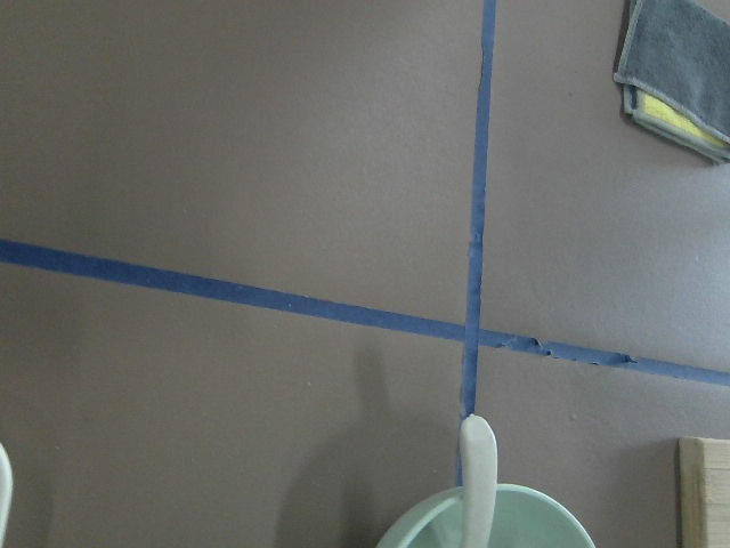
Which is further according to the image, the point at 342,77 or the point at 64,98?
the point at 342,77

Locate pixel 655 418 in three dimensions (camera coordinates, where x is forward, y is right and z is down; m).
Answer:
(0.376, 0.206, 0.100)

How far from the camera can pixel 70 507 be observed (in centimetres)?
23.9

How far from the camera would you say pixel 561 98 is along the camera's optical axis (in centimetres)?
39.6

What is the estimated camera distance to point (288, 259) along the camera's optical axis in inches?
11.66

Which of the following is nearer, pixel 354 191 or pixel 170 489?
pixel 170 489

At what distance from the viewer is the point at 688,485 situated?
1.224 feet

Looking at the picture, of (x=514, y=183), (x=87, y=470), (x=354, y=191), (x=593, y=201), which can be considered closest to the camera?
(x=87, y=470)

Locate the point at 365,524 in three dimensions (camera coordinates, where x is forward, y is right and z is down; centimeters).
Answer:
(28.6, 0.0, 13.3)

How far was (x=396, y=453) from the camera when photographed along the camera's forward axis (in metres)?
0.30

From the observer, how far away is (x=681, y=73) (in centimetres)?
43.1

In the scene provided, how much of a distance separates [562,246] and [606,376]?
0.10m

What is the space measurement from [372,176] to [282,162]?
0.184ft

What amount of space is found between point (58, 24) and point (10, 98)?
4.8 cm

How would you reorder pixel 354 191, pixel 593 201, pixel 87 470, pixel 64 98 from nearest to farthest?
pixel 87 470, pixel 64 98, pixel 354 191, pixel 593 201

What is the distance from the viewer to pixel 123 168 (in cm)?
27.3

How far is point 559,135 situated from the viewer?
0.39 m

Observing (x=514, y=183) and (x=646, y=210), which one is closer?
(x=514, y=183)

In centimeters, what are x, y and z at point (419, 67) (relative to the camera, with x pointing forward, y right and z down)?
(35.2, 3.6, -13.9)

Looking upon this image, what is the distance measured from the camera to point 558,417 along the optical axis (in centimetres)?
34.5

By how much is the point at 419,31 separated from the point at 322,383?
0.24 m

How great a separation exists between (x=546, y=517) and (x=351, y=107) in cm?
25.6

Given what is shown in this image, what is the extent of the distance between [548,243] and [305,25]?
0.21 meters
